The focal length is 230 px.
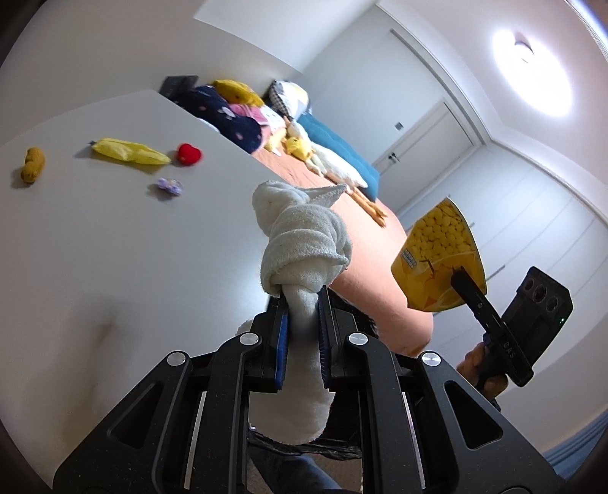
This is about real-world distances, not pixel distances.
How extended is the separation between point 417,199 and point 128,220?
3684mm

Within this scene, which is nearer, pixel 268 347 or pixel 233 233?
pixel 268 347

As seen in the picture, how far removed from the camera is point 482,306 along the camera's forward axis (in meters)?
0.161

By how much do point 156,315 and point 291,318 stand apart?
0.172 m

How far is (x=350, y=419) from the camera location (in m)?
0.426

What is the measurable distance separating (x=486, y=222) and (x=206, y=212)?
2759 mm

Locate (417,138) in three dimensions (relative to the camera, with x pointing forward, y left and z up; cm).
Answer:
(278.3, -156.5, 144.2)

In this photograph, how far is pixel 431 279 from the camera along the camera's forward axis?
0.186 meters

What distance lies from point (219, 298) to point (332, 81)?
3039mm

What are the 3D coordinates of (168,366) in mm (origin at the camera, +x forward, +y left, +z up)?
(61, 46, -42)

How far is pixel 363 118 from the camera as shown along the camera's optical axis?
2702 mm

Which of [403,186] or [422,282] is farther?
[403,186]

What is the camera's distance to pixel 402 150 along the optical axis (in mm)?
2912

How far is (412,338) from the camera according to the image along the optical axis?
1399mm

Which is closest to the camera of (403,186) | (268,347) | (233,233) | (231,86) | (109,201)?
(268,347)

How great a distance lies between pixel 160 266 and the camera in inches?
8.97

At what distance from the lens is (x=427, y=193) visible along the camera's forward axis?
3191 millimetres

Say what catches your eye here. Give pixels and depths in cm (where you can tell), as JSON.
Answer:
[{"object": "grey table", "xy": [114, 247], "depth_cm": 19.4}, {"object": "white knotted towel", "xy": [304, 236], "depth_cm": 11.5}, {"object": "brown-yellow plush", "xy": [33, 165]}, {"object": "red heart plush", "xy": [189, 154], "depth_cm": 34.4}, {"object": "pouch", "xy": [441, 251], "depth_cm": 18.0}, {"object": "yellow bag", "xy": [131, 152], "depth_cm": 25.8}]
